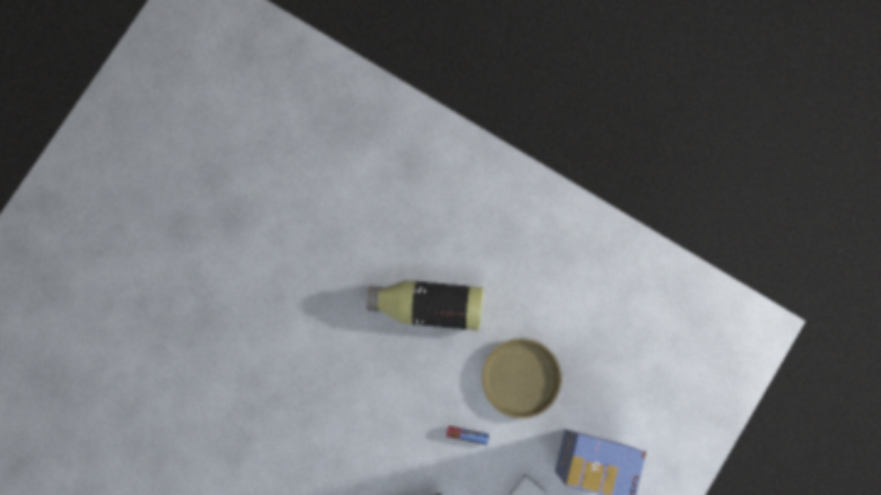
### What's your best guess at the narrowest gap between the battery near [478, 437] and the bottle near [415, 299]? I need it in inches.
4

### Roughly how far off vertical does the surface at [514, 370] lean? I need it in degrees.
90

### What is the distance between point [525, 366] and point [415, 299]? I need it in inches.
6

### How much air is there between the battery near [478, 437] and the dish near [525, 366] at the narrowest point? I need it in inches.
1

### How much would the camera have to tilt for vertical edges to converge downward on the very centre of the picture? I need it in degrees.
11

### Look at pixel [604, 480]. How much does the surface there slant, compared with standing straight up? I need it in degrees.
90

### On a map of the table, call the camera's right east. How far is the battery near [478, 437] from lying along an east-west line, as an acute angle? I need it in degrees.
12

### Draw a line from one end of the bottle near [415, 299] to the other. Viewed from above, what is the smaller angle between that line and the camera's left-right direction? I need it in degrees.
6

